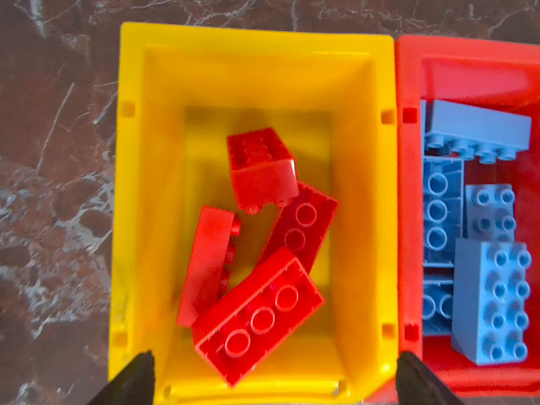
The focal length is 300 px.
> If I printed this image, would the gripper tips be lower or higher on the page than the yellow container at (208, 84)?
lower
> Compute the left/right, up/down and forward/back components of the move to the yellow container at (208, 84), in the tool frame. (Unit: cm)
left by 3.6 cm, up by 6.4 cm, forward by 11.3 cm
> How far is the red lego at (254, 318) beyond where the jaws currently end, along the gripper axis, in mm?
51 mm
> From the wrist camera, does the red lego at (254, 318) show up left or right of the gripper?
left
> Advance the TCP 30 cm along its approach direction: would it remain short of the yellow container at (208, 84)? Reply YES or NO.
NO
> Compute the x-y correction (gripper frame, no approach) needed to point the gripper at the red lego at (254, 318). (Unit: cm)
left by 1.1 cm, down by 3.5 cm
